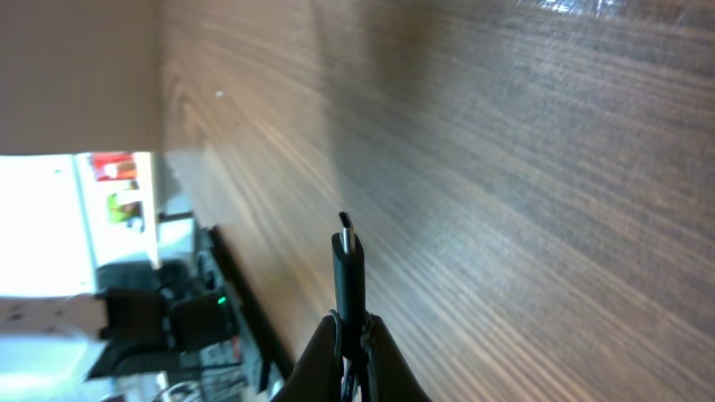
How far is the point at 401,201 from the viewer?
207 mm

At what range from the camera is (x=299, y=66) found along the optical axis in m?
0.280

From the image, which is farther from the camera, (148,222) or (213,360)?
(148,222)

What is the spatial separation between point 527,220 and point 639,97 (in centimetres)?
5.7

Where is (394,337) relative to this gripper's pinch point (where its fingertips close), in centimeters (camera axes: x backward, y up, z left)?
(-13.3, -5.2, -2.6)

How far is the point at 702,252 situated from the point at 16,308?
1.462 feet

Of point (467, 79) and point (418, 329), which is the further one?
point (418, 329)

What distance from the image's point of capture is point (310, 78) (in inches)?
10.62

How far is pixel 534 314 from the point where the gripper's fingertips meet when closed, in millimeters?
94

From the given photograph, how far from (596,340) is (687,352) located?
25 mm

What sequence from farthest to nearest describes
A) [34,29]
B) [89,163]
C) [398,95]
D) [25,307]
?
[89,163] → [34,29] → [25,307] → [398,95]

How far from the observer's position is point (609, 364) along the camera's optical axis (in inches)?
5.07

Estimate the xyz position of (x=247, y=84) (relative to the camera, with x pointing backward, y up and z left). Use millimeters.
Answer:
(-372, 119, 110)

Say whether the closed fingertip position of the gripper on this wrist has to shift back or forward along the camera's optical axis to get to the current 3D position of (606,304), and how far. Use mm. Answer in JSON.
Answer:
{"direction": "forward", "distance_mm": 32}

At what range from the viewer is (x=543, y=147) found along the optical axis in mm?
138

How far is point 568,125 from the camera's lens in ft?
0.426

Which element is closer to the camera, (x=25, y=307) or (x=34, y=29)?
(x=25, y=307)

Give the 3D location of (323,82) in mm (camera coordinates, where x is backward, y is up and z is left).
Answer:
(-256, 83, 22)

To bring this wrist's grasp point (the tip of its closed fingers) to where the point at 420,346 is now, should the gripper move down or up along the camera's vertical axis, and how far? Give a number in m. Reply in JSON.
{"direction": "down", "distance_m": 0.050}

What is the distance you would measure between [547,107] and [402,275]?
0.120m

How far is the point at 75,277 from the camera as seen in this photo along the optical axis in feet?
8.335

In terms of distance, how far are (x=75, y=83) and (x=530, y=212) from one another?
2.693 ft

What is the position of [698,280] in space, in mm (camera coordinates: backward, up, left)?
(-106, -24, -102)

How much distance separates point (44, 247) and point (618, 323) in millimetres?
3106

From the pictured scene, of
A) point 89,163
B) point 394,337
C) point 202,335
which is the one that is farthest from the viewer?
point 89,163

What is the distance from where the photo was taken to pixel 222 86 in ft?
1.427

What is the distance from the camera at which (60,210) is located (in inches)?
91.56
